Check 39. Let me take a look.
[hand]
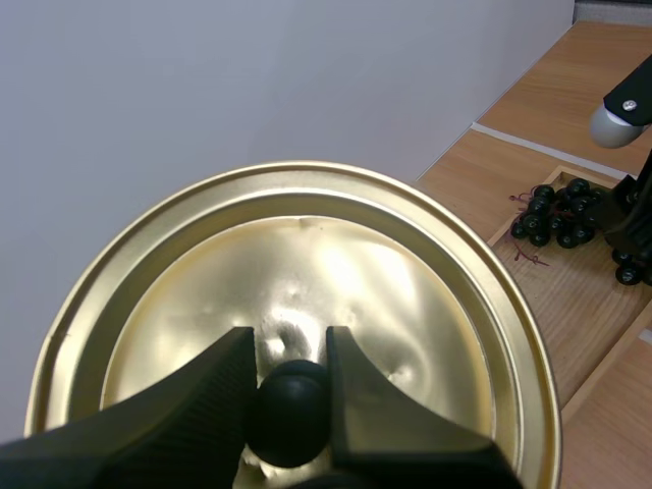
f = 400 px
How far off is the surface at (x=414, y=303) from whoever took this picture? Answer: That's 14.3 centimeters.
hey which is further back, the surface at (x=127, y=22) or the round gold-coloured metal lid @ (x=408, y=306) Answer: It's the surface at (x=127, y=22).
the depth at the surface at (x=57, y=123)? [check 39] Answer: The surface at (x=57, y=123) sits about 26.1 centimeters away.
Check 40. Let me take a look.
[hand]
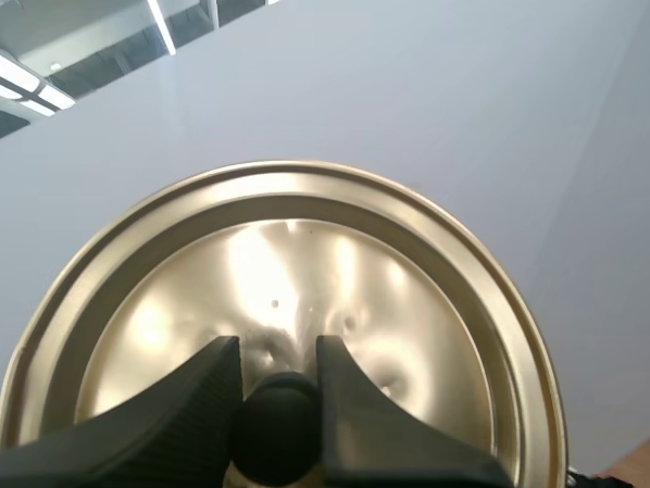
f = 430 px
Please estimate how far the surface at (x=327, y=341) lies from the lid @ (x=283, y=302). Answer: About 3.0 centimeters.
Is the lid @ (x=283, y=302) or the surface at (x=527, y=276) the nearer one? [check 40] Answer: The lid @ (x=283, y=302) is nearer.
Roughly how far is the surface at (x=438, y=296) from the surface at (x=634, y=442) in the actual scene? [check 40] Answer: Close to 71.6 centimeters.
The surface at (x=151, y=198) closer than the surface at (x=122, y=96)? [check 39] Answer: no
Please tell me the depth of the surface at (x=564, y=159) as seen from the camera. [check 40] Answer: Its depth is about 55.0 centimeters.
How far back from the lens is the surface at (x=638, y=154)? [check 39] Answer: About 46.5 centimeters.
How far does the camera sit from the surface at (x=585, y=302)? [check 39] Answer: Estimated at 38.8 centimeters.
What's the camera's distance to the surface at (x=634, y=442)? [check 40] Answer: 64.3 centimeters, roughly.
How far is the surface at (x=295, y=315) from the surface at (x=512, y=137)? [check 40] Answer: ~47.8 centimeters
